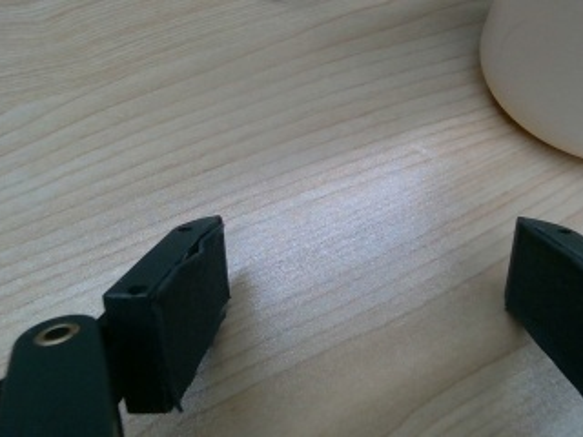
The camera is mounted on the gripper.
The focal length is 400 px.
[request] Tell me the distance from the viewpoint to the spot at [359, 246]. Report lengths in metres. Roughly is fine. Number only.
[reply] 0.11
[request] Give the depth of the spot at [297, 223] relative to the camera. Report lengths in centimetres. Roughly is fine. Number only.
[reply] 12
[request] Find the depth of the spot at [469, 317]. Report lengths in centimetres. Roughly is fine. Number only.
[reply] 10
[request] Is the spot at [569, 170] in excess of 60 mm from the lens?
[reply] Yes.
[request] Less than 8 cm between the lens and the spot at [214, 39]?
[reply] No.
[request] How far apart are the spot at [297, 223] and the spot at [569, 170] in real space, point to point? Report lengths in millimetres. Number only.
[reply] 88
